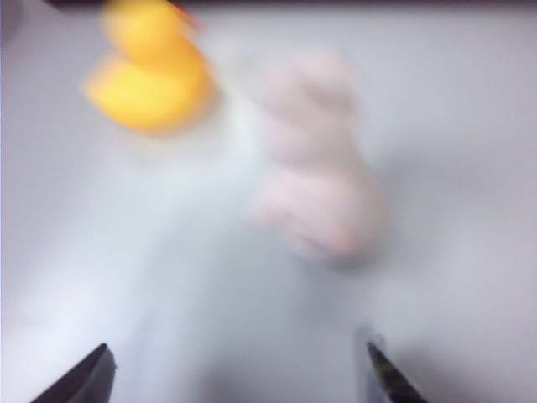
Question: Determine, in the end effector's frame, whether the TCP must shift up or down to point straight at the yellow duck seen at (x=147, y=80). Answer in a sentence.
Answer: To aim directly at the yellow duck seen at (x=147, y=80), the end effector must shift, in its own frame, up.

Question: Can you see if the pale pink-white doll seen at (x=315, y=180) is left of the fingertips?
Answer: No.

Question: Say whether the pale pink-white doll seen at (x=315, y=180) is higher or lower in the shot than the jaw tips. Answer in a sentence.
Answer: The pale pink-white doll seen at (x=315, y=180) is higher in the shot.

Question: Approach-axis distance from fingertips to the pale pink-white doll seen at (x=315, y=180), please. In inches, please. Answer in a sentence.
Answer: Looking down the gripper's axis, the fingertips are behind the pale pink-white doll seen at (x=315, y=180) by 1.1 in.

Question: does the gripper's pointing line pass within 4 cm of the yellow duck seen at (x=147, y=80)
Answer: No.

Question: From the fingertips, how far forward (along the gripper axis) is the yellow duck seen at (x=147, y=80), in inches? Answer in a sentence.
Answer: Only counting the approach direction, the yellow duck seen at (x=147, y=80) is forward of the fingertip plane by 3.7 in.

